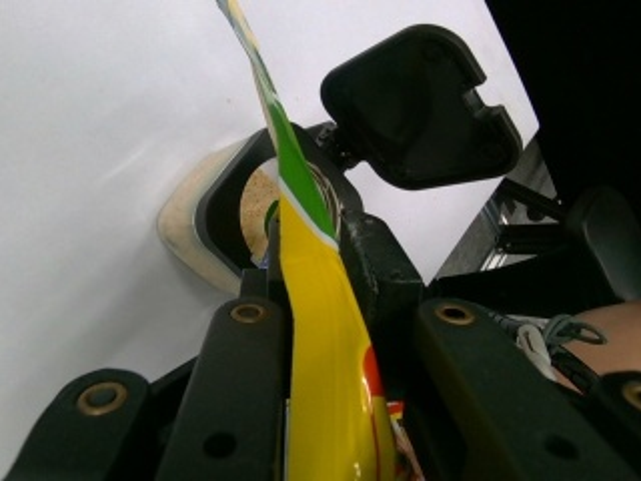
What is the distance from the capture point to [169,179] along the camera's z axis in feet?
0.826

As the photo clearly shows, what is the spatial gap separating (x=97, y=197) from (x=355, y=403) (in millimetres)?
210

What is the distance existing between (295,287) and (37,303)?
19.2cm

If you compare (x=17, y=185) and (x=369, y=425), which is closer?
(x=369, y=425)

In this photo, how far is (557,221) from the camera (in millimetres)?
1339

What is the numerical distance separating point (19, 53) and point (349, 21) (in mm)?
226

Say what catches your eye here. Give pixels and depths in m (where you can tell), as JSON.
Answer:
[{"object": "thin yellow-green film", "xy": [321, 331]}, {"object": "roll", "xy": [257, 213], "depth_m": 0.196}]

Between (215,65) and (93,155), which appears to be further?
(215,65)

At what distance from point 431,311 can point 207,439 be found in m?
0.044

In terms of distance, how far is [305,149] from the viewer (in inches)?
8.35

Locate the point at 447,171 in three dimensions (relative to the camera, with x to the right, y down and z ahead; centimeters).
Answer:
(5.6, -3.1, 20.0)

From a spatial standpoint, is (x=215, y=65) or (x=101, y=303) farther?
(x=215, y=65)

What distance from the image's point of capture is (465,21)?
0.407m

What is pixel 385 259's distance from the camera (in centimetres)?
9.2

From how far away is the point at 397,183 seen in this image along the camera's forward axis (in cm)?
22.4

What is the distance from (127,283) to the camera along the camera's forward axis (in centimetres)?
23.7

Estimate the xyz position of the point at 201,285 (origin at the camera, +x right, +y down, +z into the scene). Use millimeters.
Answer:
(-74, 28, 263)

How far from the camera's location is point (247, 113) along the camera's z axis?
0.924ft
